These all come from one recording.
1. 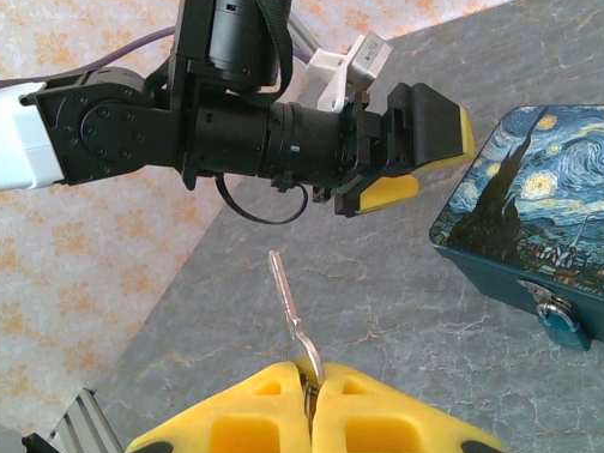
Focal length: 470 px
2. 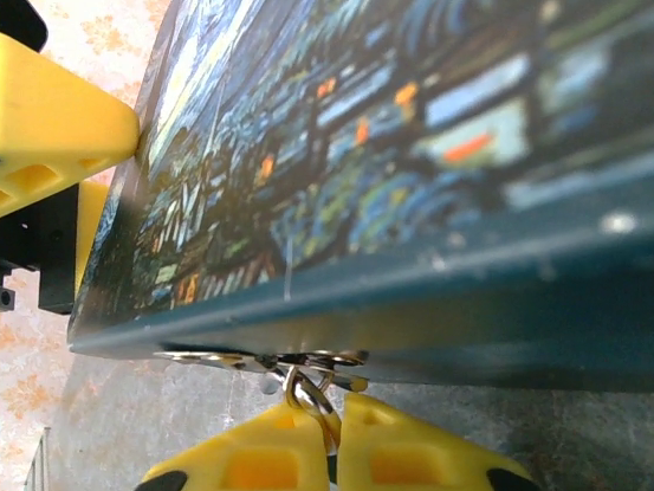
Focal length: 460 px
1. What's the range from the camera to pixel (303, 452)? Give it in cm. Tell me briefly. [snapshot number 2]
The camera is separated from pixel (303, 452) by 6.9 centimetres.
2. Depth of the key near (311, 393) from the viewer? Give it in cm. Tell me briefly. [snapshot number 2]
Seen from the camera, the key near (311, 393) lies at a depth of 8.5 centimetres.
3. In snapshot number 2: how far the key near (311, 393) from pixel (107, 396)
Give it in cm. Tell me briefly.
The distance separating the key near (311, 393) and pixel (107, 396) is roughly 37.1 centimetres.
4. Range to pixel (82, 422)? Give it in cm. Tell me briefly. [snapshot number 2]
Pixel (82, 422) is at a depth of 44.0 centimetres.
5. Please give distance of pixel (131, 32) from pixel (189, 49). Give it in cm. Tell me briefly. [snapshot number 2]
The vector from pixel (131, 32) to pixel (189, 49) has a length of 66.1 centimetres.
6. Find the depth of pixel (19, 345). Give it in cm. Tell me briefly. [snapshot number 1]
The camera sees pixel (19, 345) at a depth of 69.7 centimetres.
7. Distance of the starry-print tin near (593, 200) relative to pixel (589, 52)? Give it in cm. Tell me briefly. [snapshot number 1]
A string stretched from pixel (589, 52) to the starry-print tin near (593, 200) would measure 25.8 centimetres.
